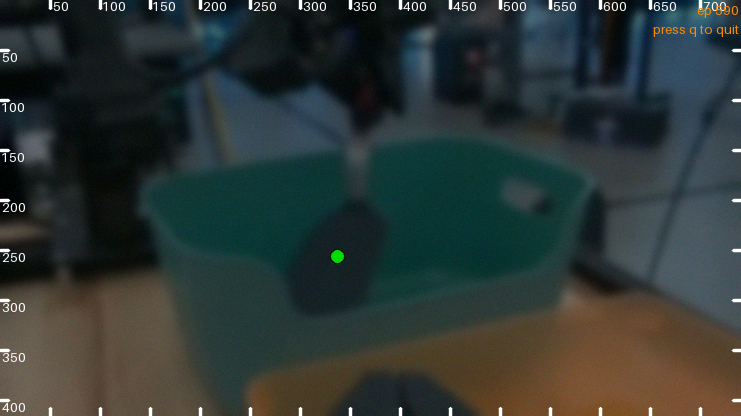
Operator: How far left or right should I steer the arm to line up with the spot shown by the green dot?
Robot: 1 centimeter to the left
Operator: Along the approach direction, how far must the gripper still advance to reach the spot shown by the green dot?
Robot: roughly 38 centimeters
